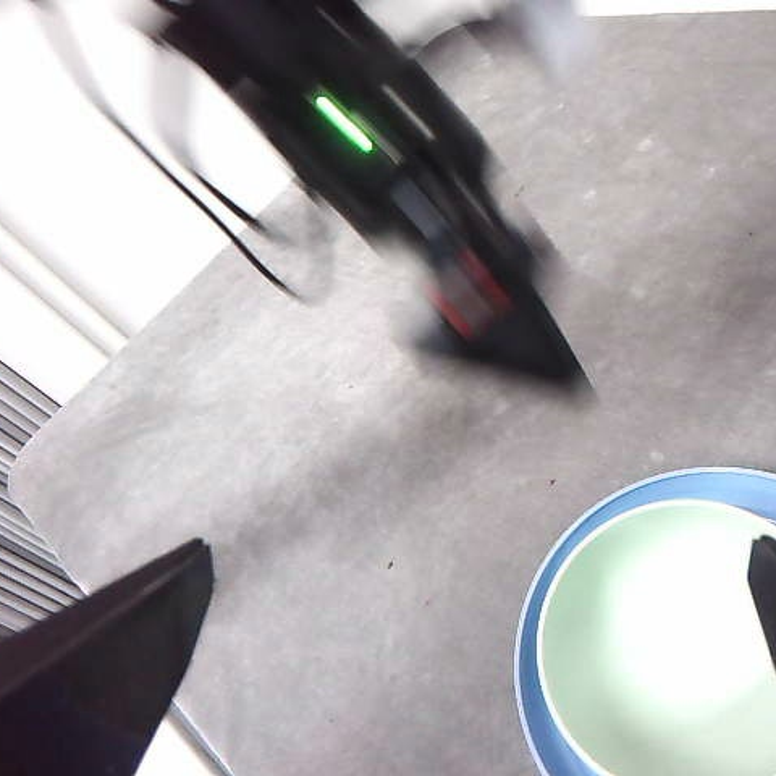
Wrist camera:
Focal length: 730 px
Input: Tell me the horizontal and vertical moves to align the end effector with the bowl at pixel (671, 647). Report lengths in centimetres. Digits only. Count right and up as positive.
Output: (10.0, -19.5)
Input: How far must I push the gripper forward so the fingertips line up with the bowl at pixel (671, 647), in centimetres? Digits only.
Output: 20.4
